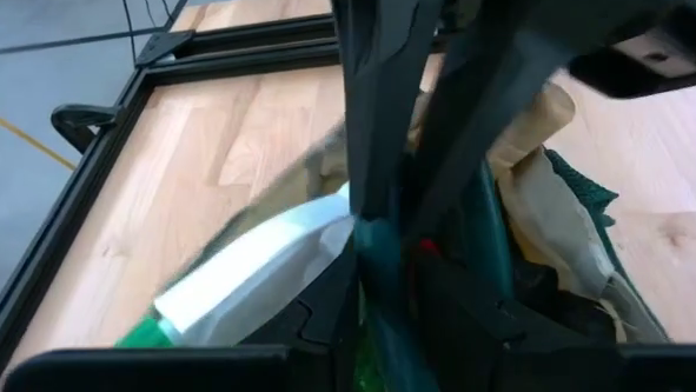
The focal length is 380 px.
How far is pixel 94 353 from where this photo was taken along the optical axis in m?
0.04

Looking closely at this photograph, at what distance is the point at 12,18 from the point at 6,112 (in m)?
1.23

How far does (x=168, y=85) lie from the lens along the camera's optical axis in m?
0.44

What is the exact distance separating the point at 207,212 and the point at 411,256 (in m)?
0.26

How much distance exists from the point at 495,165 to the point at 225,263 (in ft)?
0.28

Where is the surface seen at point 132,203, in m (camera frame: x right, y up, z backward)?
(-0.195, -0.006, -0.343)

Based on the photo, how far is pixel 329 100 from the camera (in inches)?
14.84

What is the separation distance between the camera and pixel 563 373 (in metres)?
0.04

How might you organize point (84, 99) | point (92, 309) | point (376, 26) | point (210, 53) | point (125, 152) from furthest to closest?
point (84, 99), point (210, 53), point (125, 152), point (92, 309), point (376, 26)

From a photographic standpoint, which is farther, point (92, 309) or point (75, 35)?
point (75, 35)

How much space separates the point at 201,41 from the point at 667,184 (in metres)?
0.48

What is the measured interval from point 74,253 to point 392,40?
0.35 meters

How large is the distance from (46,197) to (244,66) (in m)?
1.67

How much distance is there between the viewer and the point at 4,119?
6.520ft

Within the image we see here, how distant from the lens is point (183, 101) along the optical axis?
418 mm

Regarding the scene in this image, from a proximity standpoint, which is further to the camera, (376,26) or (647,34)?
(647,34)

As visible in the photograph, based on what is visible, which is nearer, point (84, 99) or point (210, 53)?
point (210, 53)

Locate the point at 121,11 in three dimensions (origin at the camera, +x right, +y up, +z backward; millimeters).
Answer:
(-1499, 1226, -2498)

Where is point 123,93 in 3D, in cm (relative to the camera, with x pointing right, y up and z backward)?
(-24.9, 11.4, -41.9)

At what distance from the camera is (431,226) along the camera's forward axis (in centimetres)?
9.8

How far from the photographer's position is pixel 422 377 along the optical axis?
0.10m

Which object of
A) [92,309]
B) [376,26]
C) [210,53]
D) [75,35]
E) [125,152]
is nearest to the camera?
[376,26]

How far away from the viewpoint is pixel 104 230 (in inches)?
13.02
